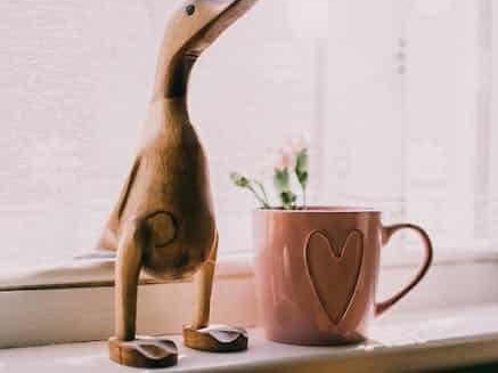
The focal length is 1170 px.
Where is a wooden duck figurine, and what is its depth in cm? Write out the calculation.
Position in the image: (173, 195)
Opposite edges: (149, 366), (197, 0)
Apparent size = sqrt((197 - 149)**2 + (366 - 0)**2) = 369 px
Real size ~ 23.5 cm
Distance from the camera = focal length * real size / apparent size = 1170 * 23.5 / 369 = 74.5 cm
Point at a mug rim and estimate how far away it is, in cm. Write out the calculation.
Position in the image: (320, 210)
Opposite edges: (254, 210), (378, 210)
Apparent size = 378 - 254 = 124 px
Real size ~ 9.1 cm
Distance from the camera = focal length * real size / apparent size = 1170 * 9.1 / 124 = 85.9 cm
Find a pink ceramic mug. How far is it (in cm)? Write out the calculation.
Position in the image: (321, 273)
Opposite edges: (258, 298), (424, 232)
Apparent size = sqrt((424 - 258)**2 + (298 - 232)**2) = 179 px
Real size ~ 12.2 cm
Distance from the camera = focal length * real size / apparent size = 1170 * 12.2 / 179 = 79.7 cm
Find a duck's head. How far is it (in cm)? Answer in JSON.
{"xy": [197, 35], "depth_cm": 74.6}
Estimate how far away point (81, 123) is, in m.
0.818
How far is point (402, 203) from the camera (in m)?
0.949
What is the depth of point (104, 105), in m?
0.828
